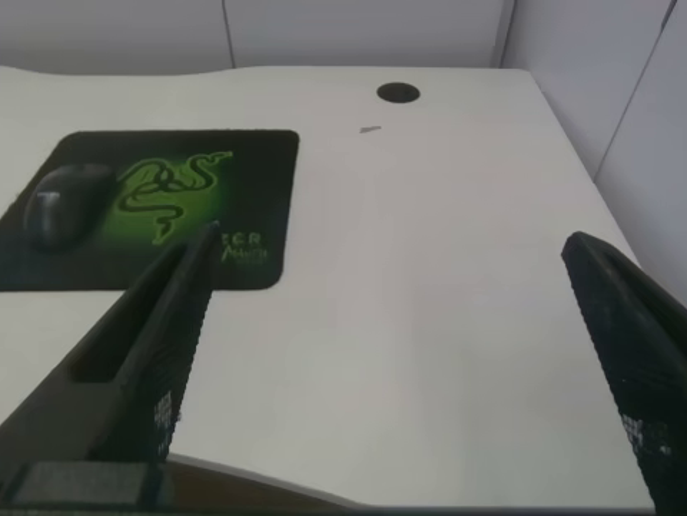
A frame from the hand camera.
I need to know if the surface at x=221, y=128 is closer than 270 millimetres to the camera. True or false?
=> False
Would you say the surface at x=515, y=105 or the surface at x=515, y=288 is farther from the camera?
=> The surface at x=515, y=105
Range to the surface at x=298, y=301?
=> About 378 millimetres
